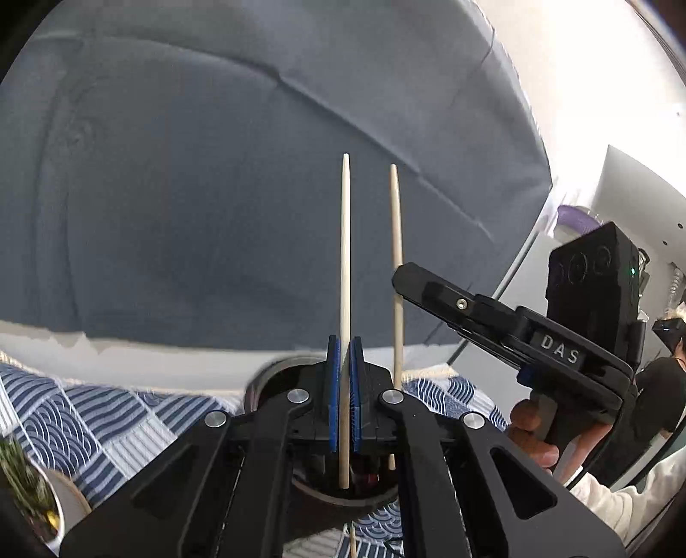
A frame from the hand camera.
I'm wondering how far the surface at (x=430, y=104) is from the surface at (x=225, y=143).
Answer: 9.3 inches.
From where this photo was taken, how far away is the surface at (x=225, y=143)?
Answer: 7.2 inches.
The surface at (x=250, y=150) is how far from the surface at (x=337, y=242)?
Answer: 5.9 inches.
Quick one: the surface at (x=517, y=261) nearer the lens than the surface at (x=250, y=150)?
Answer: No.
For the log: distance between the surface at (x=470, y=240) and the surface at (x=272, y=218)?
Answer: 15.3 inches.
